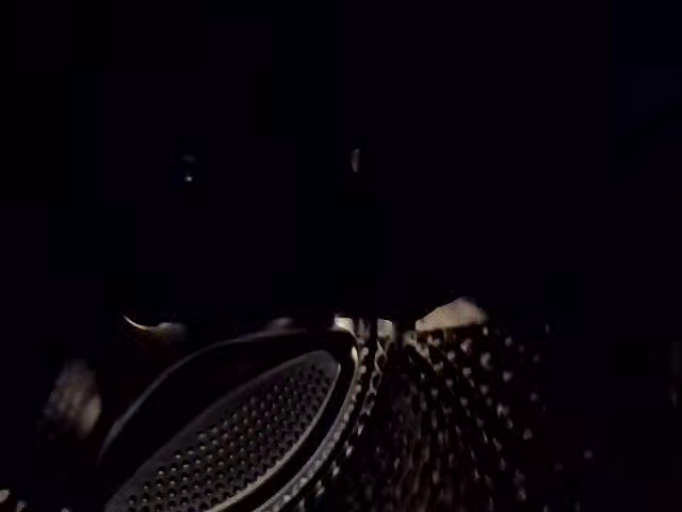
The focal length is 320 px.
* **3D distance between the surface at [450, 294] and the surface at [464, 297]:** 8.0 centimeters
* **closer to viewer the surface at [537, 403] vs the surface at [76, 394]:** the surface at [537, 403]
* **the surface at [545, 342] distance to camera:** 7.0 centimeters
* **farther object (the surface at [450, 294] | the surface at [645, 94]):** the surface at [450, 294]
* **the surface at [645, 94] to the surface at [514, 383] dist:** 6.1 centimeters
